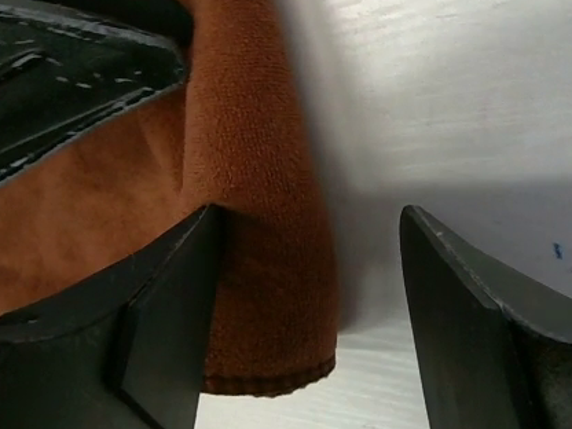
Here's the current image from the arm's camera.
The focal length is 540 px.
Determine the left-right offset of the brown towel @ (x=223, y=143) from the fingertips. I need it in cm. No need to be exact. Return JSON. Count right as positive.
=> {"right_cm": -2}
